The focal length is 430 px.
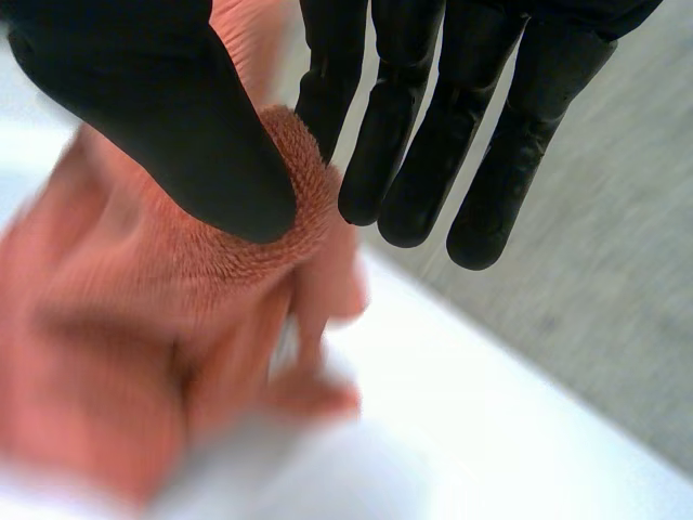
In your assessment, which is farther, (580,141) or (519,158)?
(580,141)

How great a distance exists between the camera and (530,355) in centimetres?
65.2

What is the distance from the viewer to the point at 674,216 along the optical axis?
53.7cm

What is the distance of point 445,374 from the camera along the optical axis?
20.64 inches

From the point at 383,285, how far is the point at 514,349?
0.228 meters

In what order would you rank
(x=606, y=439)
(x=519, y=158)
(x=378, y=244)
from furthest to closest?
(x=378, y=244) > (x=606, y=439) > (x=519, y=158)

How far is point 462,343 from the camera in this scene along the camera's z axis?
0.615 metres

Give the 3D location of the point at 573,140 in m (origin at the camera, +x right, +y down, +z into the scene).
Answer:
(0.324, -0.164, 0.596)

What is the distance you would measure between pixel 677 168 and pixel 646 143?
0.155 ft

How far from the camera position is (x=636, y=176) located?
55.7cm

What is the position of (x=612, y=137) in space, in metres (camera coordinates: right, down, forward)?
(0.363, -0.161, 0.569)

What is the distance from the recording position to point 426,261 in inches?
29.17

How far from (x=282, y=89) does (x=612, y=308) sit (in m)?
0.724

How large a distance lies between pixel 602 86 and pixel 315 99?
0.585 metres

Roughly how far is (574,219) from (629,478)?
33.1 centimetres

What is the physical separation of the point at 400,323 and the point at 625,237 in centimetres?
32.4

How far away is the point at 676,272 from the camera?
541 mm

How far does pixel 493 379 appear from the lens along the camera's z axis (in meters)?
0.563

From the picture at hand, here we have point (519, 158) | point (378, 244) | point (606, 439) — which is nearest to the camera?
point (519, 158)

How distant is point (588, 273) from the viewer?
0.598 metres

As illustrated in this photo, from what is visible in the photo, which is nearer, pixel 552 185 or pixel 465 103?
pixel 465 103

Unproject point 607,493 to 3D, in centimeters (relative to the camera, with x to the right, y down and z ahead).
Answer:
(28.9, 25.8, 46.0)

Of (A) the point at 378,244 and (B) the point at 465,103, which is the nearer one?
(B) the point at 465,103
